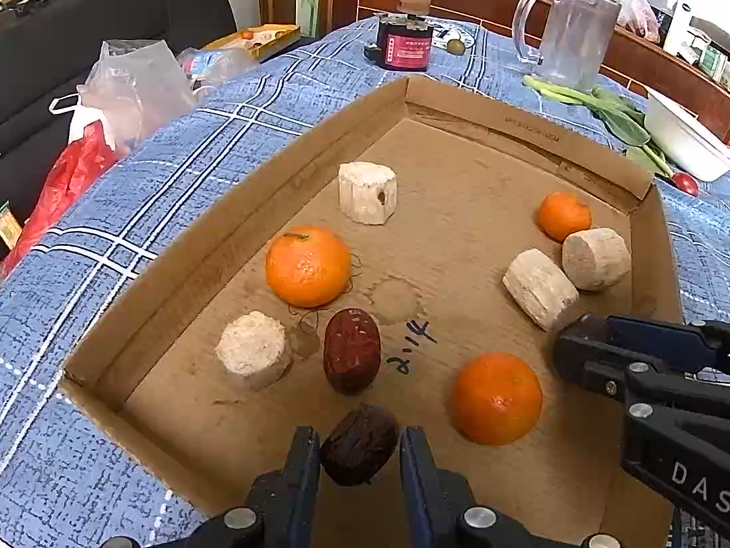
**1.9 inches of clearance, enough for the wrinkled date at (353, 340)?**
Yes

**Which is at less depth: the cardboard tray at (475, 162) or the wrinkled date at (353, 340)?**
The wrinkled date

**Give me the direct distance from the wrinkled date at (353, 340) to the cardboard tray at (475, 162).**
7.3 inches

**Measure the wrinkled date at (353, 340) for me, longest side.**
1.3 inches

